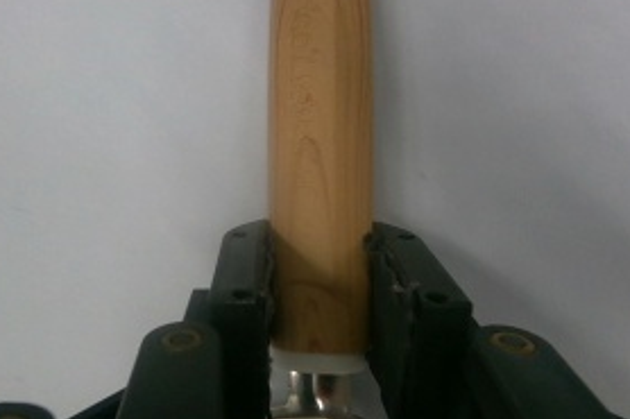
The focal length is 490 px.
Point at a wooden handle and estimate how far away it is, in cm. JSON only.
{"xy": [320, 96], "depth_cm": 9.0}
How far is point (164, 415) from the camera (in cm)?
5.8
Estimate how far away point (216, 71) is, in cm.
12.0
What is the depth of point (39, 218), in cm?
12.5
